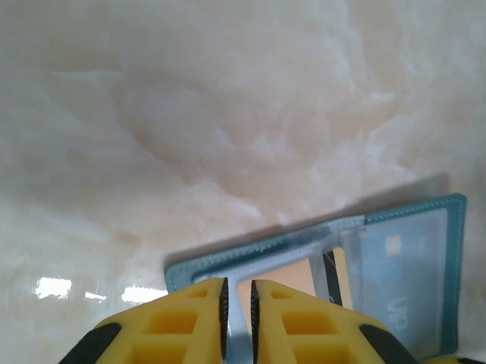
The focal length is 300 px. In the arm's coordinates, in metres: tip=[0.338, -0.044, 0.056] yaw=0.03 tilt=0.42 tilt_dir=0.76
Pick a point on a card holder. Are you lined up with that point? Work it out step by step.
Card holder: at (194, 271)
Spot straight below the gripper: (209, 243)
Gap right in the image: about -0.007 m
Gap up in the image: about -0.012 m
Image right, in the arm's axes = (cos(yaw), sin(yaw)) = (cos(0.03), sin(0.03)) = (1.000, 0.030)
Image up, in the arm's axes = (-sin(yaw), cos(yaw)) = (-0.030, 1.000)
Move = gap right * image right + gap up * image up = -0.007 * (1.000, 0.030) + (-0.012) * (-0.030, 1.000) = (-0.007, -0.012) m
Target = tip + move = (0.338, -0.044) + (-0.007, -0.012) = (0.331, -0.056) m
Distance to move = sqrt((-0.007)^2 + (-0.012)^2) = 0.014 m
Lined up (within 0.02 m)? 0.014 < 0.02, so yes
